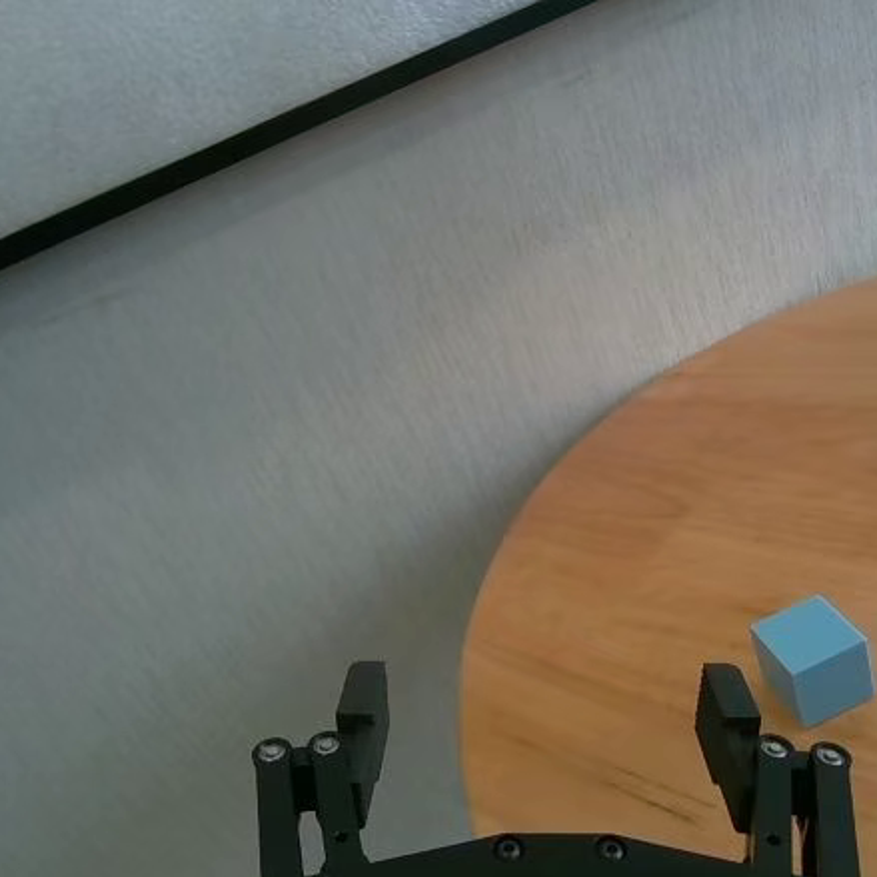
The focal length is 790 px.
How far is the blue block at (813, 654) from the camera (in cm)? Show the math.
Actual size ~ 4.1 cm
Opposite edges: (791, 608), (841, 713)
Size in the image = sqrt((841 - 791)**2 + (713 - 608)**2) = 116 px
Depth = focal length * actual size / size in the image = 790 * 4.1 / 116 = 27.9 cm
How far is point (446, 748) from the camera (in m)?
0.638
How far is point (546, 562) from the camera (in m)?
0.436
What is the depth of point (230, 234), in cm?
44.2
